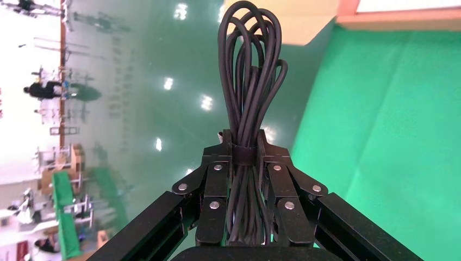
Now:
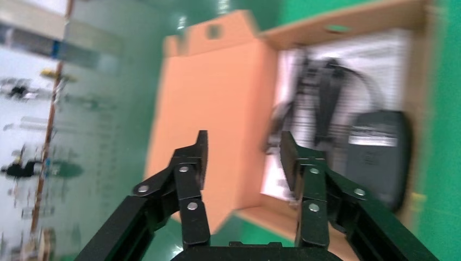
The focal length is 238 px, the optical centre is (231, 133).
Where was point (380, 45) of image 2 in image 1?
out of view
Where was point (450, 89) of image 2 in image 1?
out of view
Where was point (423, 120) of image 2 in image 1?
out of view
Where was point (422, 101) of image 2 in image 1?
out of view
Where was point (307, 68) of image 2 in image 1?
out of view
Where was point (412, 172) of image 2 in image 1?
out of view
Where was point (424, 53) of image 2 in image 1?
out of view
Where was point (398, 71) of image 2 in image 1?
out of view
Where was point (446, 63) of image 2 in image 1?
out of view
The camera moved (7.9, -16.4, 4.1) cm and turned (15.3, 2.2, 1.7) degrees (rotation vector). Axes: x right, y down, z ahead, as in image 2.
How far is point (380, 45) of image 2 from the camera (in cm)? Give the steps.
Same point in image 1: out of view, so can't triangulate
Depth by eye ≈ 28.6 cm
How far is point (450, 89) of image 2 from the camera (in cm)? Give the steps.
Same point in image 1: out of view, so can't triangulate
Depth by eye ≈ 23.5 cm
